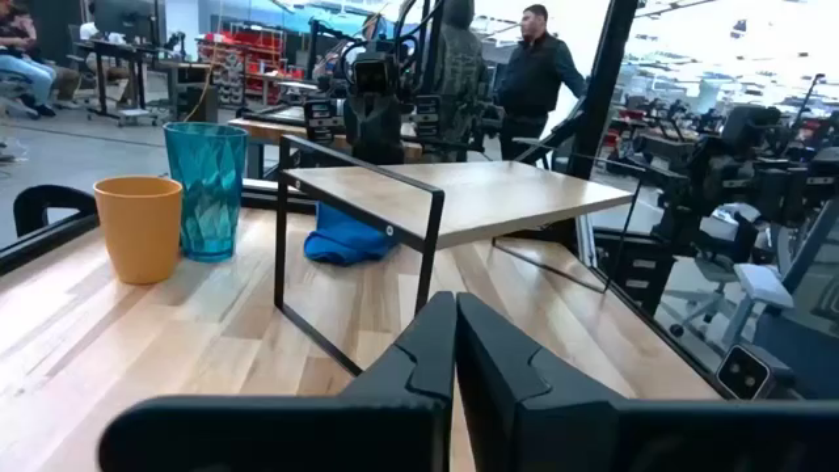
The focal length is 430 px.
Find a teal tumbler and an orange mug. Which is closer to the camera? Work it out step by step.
Teal tumbler: pixel (205, 144), depth ~ 47.4 cm
Orange mug: pixel (138, 201), depth ~ 40.9 cm
Comparison: 40.9 < 47.4
Closer: orange mug
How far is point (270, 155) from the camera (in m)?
1.950
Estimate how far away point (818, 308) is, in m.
1.248
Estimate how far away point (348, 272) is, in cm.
55.8
